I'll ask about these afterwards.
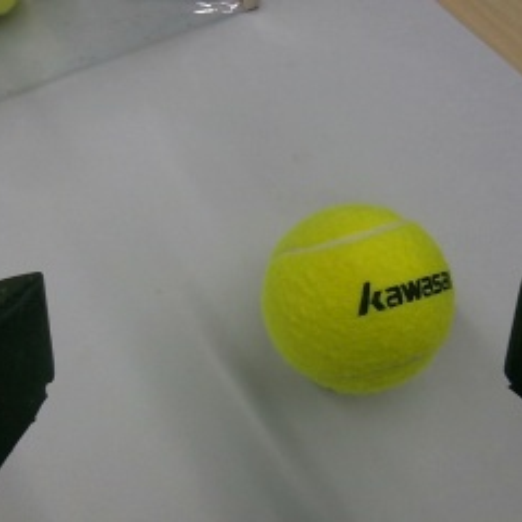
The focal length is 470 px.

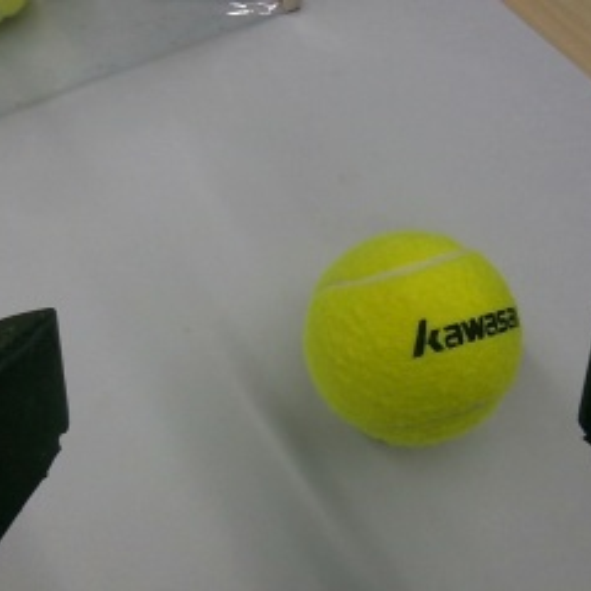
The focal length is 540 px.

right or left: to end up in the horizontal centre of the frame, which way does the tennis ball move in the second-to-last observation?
left
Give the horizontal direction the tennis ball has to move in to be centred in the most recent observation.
left
